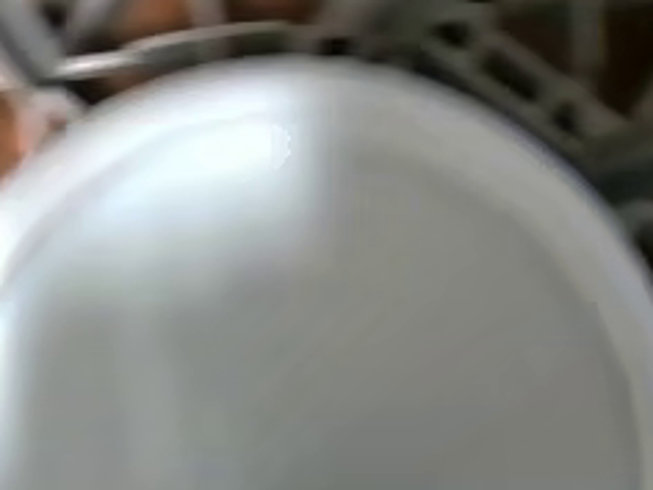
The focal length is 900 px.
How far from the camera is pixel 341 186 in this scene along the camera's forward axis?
105mm

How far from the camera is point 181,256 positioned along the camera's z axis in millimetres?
103

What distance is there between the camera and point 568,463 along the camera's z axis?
0.108 meters

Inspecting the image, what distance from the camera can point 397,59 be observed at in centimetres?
18.8

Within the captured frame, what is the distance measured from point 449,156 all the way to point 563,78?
3.69 inches

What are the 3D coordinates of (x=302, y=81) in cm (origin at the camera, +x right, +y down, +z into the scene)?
(-0.3, -1.8, 10.2)

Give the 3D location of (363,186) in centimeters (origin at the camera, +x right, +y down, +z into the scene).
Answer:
(0.4, -0.7, 10.5)

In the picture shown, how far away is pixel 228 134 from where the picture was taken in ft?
0.335

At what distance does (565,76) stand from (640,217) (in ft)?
0.109

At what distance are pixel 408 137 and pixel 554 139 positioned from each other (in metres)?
0.092

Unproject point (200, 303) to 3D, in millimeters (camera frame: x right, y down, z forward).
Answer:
(-15, 7, 104)

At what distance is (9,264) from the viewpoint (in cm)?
10.0

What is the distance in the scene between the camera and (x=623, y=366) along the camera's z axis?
0.108 meters

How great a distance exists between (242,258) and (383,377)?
2.2cm

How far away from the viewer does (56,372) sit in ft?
0.333

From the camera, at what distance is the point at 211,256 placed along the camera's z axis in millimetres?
103

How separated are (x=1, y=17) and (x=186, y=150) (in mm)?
60
